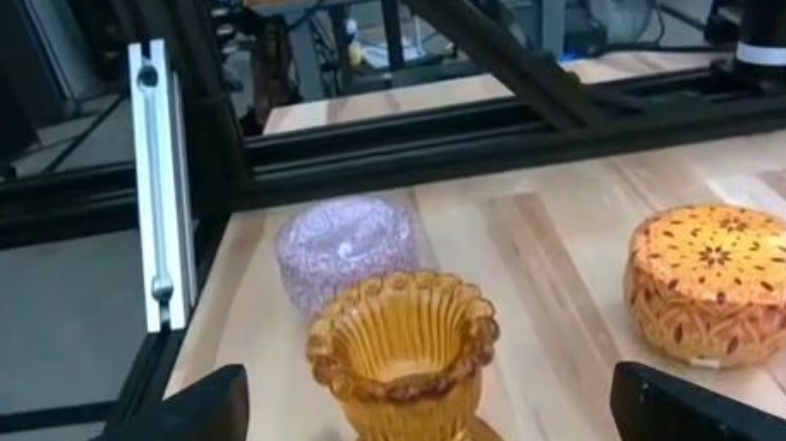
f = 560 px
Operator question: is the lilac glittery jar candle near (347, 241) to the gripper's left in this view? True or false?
true
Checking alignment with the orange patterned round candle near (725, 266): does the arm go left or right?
right
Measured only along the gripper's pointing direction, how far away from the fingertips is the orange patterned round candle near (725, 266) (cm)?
~8.3 cm
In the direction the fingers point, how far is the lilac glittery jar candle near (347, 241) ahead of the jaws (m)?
~0.135 m
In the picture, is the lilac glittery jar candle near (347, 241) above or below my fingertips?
above
